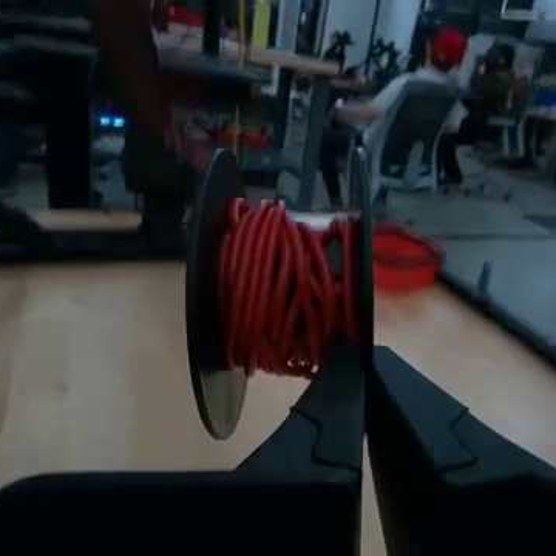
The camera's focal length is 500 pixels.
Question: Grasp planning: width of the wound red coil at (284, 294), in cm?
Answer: 3 centimetres

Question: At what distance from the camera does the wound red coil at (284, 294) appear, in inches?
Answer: 4 inches

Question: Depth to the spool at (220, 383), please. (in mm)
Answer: 116 millimetres

